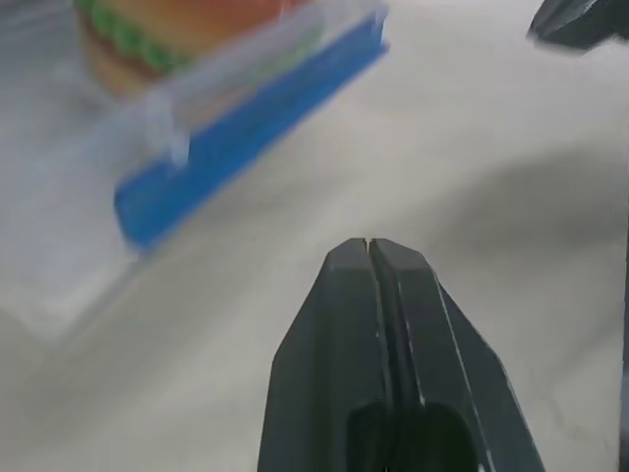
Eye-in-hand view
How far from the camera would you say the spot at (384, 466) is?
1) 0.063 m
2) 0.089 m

1

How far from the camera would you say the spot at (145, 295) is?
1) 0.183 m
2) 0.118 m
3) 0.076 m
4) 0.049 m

1

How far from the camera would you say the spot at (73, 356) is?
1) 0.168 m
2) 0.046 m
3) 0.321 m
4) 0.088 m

1

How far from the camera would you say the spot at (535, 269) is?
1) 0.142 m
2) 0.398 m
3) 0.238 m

3

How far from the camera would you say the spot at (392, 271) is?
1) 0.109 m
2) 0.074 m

2

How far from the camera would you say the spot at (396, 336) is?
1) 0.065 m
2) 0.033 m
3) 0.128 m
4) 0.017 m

1

